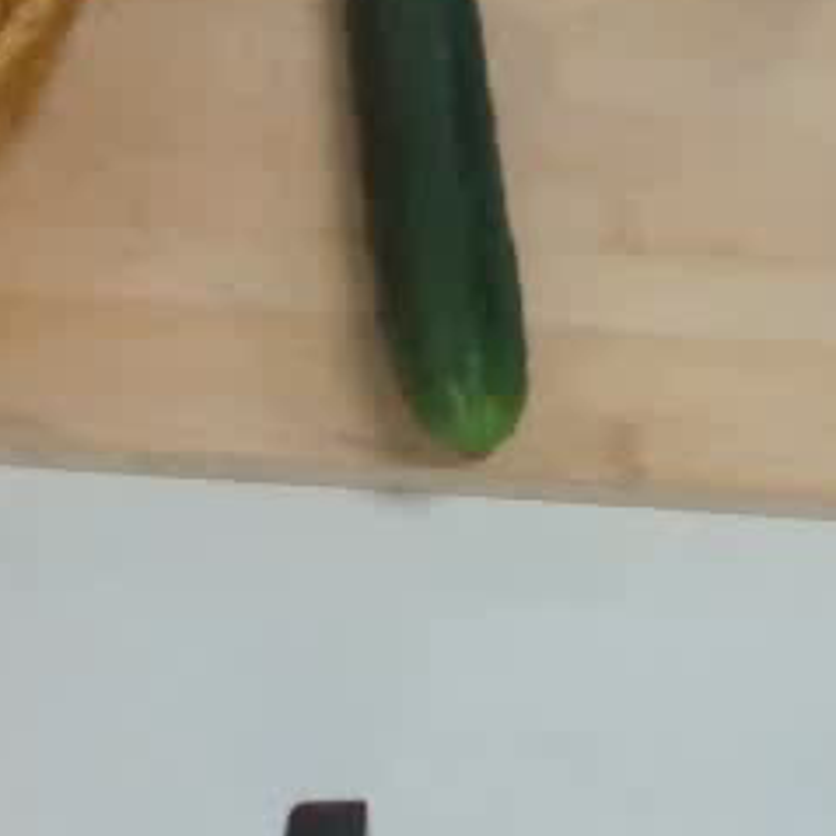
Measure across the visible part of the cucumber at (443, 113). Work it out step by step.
Real span: about 3.7 cm
Opposite edges: (359, 124), (492, 108)
Span in pixels = sqrt((492 - 359)^2 + (124 - 108)^2) = 134 px
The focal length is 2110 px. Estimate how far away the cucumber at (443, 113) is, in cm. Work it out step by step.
Depth = focal length * real span / span in pixels = 2110 * 3.7 / 134 = 58.3 cm
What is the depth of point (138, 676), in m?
0.573
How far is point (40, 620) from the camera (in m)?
0.576
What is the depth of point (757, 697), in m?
0.579
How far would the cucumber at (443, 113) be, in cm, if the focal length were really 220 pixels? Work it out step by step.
Depth = focal length * real span / span in pixels = 220 * 3.7 / 134 = 6.1 cm
